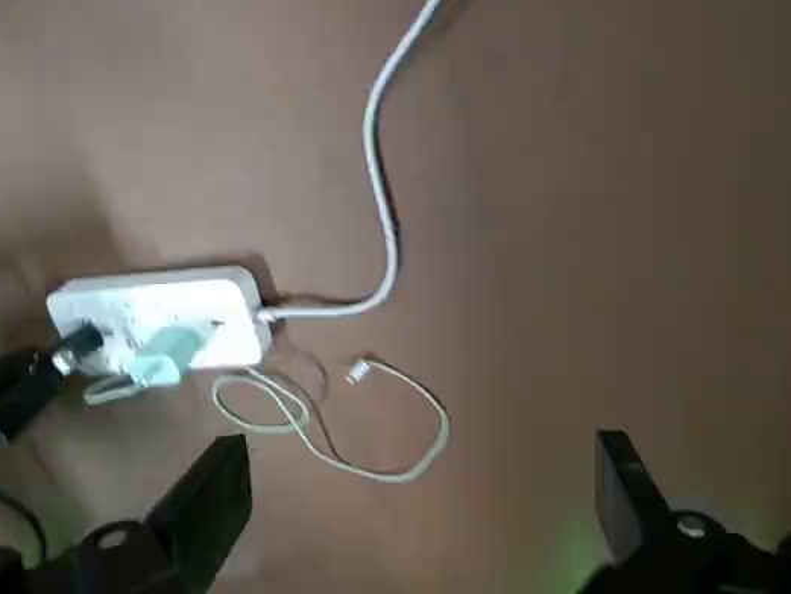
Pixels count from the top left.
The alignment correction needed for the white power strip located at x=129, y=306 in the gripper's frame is 281 mm left and 51 mm down.
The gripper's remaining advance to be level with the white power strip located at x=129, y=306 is 348 mm.
